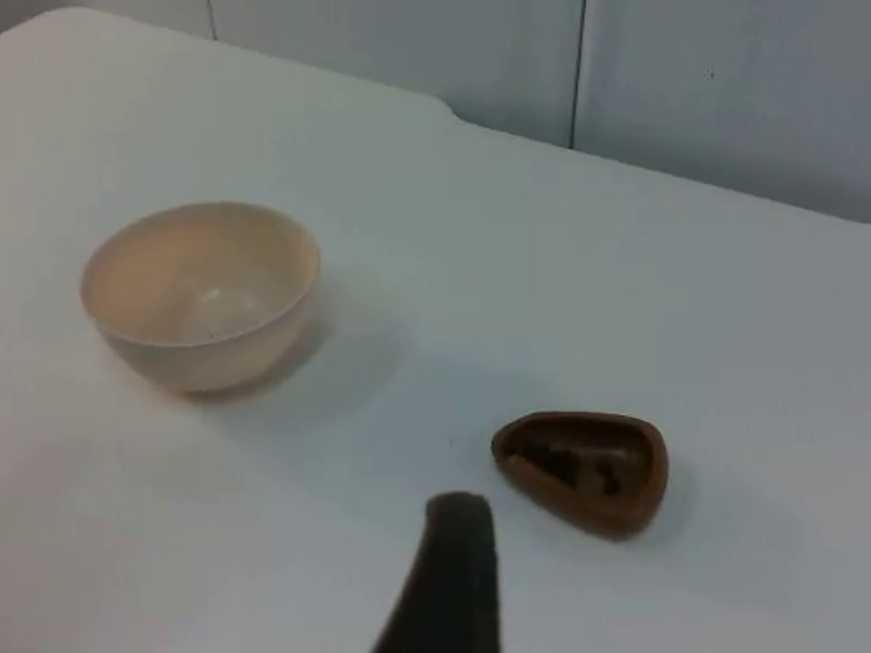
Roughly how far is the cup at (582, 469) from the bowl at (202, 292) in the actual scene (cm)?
28.1 centimetres or so.
